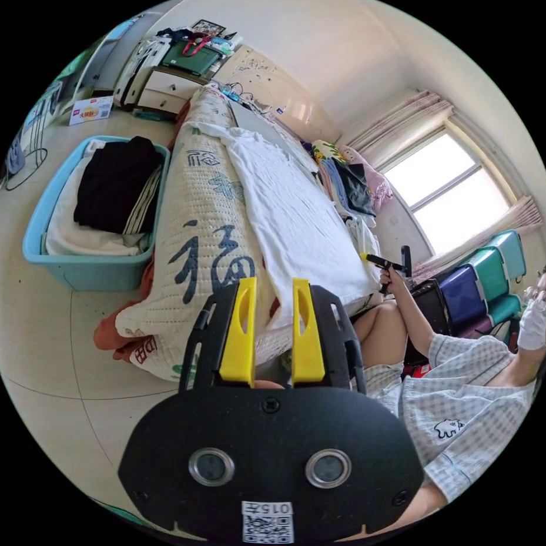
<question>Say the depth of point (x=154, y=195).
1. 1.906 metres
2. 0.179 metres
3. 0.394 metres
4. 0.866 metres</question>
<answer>3. 0.394 metres</answer>
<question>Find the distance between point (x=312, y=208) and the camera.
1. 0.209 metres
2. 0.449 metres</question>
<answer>2. 0.449 metres</answer>
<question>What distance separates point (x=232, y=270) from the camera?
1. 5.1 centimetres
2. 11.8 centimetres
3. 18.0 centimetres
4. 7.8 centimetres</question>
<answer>3. 18.0 centimetres</answer>
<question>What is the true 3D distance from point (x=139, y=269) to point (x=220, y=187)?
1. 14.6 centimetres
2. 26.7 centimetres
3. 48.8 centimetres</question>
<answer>2. 26.7 centimetres</answer>
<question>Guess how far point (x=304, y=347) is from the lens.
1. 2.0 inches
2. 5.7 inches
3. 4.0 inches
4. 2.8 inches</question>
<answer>4. 2.8 inches</answer>
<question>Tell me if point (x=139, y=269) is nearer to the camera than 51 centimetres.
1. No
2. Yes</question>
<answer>2. Yes</answer>
